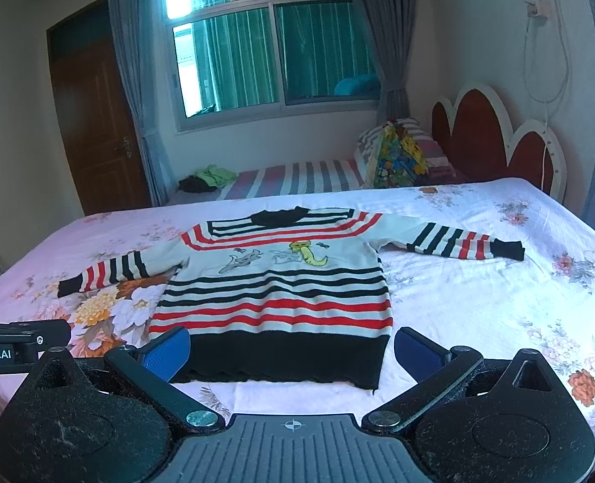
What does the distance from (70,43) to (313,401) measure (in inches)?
124.77

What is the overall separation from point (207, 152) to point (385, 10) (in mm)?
1757

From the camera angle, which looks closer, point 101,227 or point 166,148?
point 101,227

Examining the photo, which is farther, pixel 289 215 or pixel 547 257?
pixel 289 215

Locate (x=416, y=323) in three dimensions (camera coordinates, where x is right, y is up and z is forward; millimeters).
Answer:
(184, -125, 438)

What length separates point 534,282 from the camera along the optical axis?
46.7 centimetres

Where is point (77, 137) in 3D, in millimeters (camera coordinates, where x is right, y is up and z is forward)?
(-1974, 960, 2158)

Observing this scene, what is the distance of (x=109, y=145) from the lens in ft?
7.170

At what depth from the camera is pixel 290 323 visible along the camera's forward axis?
46.7cm

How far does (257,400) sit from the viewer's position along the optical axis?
351 mm

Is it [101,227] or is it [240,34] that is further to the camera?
[240,34]

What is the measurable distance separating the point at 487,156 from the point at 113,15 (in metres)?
2.748

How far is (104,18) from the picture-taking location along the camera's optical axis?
1673mm

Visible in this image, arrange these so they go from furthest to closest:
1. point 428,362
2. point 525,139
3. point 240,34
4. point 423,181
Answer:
point 240,34 > point 423,181 > point 525,139 > point 428,362

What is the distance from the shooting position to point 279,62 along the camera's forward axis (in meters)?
2.024

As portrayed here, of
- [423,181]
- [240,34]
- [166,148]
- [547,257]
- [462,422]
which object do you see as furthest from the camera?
[166,148]

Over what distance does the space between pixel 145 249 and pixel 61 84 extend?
258.2 cm

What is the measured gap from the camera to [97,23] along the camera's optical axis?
168.9 centimetres

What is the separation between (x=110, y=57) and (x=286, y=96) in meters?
1.526

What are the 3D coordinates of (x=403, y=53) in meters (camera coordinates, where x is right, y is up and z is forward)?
(0.783, 1.380, 1.860)

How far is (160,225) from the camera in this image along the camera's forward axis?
88.8 cm

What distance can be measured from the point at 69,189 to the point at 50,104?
886mm

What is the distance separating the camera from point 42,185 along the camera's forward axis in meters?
2.054
